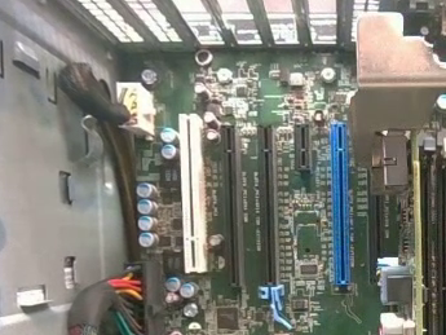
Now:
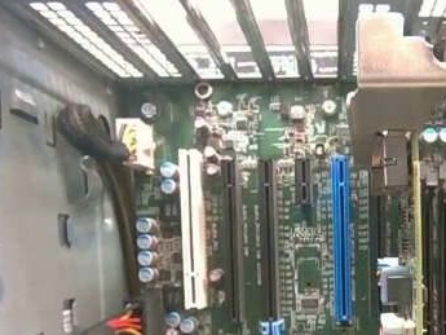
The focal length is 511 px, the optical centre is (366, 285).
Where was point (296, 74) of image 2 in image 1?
[296, 41]
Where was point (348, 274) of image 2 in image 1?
[347, 240]
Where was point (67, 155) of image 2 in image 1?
[69, 114]
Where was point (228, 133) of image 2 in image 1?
[227, 100]
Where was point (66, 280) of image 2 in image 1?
[67, 237]
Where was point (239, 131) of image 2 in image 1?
[239, 97]
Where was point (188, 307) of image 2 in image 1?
[188, 271]
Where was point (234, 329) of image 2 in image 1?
[234, 294]
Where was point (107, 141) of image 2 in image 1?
[108, 102]
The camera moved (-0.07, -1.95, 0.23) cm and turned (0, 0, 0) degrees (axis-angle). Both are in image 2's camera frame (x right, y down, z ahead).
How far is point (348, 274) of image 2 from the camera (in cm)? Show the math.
Same point in image 1: (347, 240)
Lens distortion: small
Corrected for the turn = (347, 240) rotated by (0, 0, 0) degrees = (347, 240)
Parallax in y = 240 - 274 = -34 px
Pixels from centre = 240 - 285 = -45 px
Depth = (focal length * move down - pixels from centre * move ahead) / parallax = (511 * (-1.95) - (-45) * 0.23) / (-34) = (-996.45 - (-10.35)) / (-34) = -986.1 / (-34) = 29.0 cm
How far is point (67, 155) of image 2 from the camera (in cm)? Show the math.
Same point in image 1: (69, 114)
Lens distortion: small
Corrected for the turn = (69, 114) rotated by (0, 0, 0) degrees = (69, 114)
Parallax in y = 114 - 155 = -41 px
Pixels from centre = 114 - 285 = -171 px
Depth = (focal length * move down - pixels from centre * move ahead) / parallax = (511 * (-1.95) - (-171) * 0.23) / (-41) = (-996.45 - (-39.33)) / (-41) = -957.12 / (-41) = 23.3 cm
